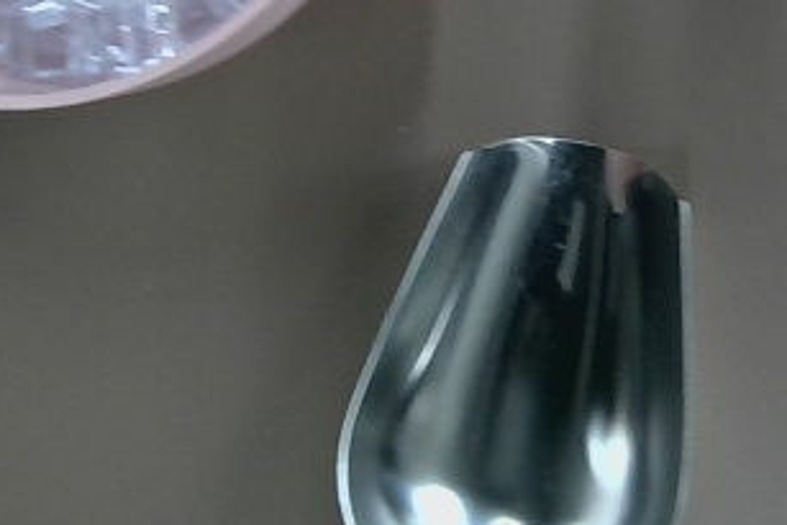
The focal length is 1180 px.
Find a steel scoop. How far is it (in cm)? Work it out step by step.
Location: (511, 446)
Endpoints: (339, 455), (682, 462)
Size in the image = √((682 − 339)² + (462 − 455)²) = 343 px
Actual size ≈ 9.6 cm
Distance from the camera = focal length × actual size ÷ size in the image = 1180 × 9.6 ÷ 343 = 33.0 cm
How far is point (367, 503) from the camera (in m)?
0.33
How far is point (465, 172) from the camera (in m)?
0.35
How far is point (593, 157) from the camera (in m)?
0.35
